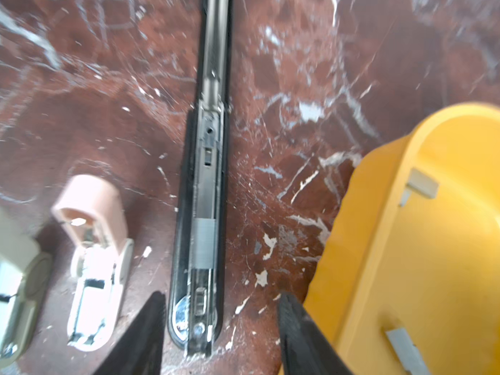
<question>Moving leftward in the image from the black stapler near (203,170), is the gripper heading away from or toward the staples near (422,184)?
[a] away from [b] toward</question>
<answer>a</answer>
<question>If you stood facing the lens, would the black stapler near (203,170) be on your right compared to the staples near (422,184)?
[a] no [b] yes</question>
<answer>b</answer>
